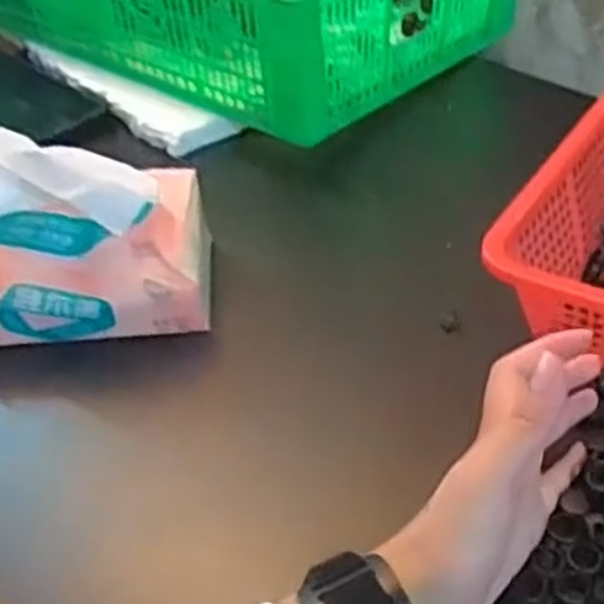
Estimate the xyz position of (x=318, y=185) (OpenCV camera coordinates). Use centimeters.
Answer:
(1.5, -8.2, 70.0)

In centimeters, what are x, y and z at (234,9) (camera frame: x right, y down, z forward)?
(-4.0, -19.2, 67.1)

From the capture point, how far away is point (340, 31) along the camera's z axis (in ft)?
2.202

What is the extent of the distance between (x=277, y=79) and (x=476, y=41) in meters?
0.238

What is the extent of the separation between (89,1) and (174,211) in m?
0.278

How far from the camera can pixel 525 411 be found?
13.48 inches

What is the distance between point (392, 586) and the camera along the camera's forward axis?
334 millimetres

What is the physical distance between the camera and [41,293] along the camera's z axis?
1.740ft

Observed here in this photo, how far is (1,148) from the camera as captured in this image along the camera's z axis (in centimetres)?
52.5

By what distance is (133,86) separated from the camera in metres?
0.762

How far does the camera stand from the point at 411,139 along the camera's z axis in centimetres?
75.8

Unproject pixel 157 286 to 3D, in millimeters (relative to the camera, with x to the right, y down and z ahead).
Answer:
(-76, -6, 530)

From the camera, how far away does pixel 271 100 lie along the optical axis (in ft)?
2.201

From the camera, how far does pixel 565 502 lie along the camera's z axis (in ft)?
1.382
